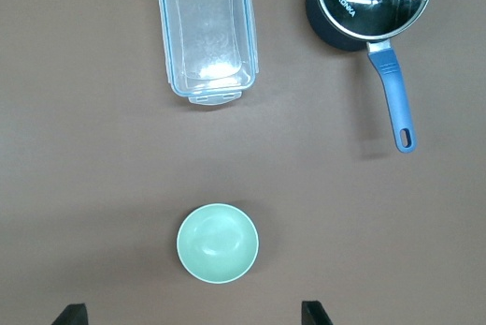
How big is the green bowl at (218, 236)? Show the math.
Actual span ≈ 13.7 cm
Edge pixels: (177, 243), (258, 243)
Span in the image = 258 - 177 = 81 px
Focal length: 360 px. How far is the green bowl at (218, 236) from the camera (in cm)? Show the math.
Depth = focal length · actual span / span in the image = 360 · 13.7 / 81 = 60.9 cm
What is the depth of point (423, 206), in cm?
64.4
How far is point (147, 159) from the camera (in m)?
0.632
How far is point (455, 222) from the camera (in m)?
0.646
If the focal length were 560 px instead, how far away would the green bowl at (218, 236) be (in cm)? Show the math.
Depth = focal length · actual span / span in the image = 560 · 13.7 / 81 = 94.7 cm
